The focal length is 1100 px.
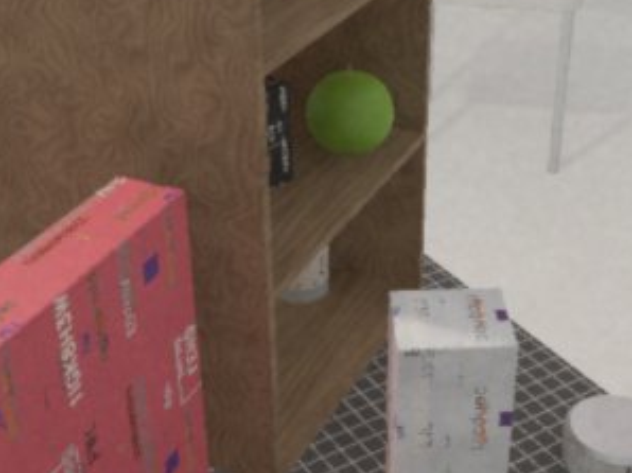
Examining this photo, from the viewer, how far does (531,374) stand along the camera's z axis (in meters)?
0.99

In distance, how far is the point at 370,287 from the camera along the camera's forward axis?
1.10 metres

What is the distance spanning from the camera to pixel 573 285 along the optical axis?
2.34m

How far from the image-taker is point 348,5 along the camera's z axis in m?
0.80

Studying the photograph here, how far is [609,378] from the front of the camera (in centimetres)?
206.7

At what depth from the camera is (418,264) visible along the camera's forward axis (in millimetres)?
1081

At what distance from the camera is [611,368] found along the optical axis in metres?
2.10

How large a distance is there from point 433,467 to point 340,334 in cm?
29.1

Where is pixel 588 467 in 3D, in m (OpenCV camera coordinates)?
(0.213, 0.181, 0.857)

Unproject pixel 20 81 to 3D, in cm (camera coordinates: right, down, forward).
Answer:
(-21.1, -11.1, 78.9)

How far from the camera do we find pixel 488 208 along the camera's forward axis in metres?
2.63

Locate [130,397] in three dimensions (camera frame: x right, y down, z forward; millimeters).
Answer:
(-118, 102, 705)

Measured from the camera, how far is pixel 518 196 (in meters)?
2.69
